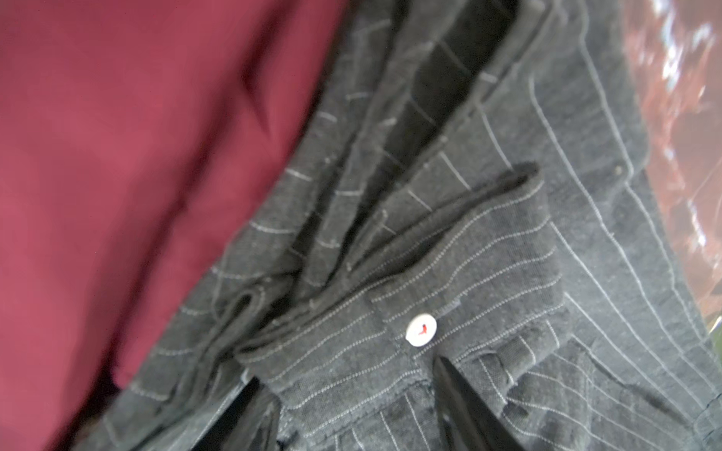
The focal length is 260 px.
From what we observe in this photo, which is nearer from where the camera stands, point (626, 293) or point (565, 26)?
point (565, 26)

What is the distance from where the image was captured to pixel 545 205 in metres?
0.085

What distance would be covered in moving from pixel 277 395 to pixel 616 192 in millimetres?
131

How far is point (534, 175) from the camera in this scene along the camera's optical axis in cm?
8.3

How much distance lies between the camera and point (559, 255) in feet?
0.335

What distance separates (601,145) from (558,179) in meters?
0.014

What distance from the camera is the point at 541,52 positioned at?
2.71 inches

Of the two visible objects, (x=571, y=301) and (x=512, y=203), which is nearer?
(x=512, y=203)

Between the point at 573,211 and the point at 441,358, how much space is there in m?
0.068

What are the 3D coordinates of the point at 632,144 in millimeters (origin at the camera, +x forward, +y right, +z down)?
(82, 86, -24)

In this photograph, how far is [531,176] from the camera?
0.270 ft

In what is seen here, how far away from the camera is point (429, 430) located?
9.5 centimetres

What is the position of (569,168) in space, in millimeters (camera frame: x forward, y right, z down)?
(85, 68, -17)

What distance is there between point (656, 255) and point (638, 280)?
13 millimetres

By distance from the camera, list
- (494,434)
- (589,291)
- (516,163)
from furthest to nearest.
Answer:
(589,291) > (516,163) > (494,434)

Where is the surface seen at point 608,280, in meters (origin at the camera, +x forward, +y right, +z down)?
(0.116, 0.110, 0.023)

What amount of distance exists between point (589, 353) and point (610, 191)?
0.101 metres

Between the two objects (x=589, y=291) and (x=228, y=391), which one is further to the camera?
(x=589, y=291)

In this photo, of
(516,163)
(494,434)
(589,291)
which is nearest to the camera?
(494,434)

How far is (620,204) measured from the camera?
97mm

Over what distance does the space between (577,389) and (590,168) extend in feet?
0.364

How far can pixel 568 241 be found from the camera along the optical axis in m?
0.100

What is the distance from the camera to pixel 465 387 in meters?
0.075
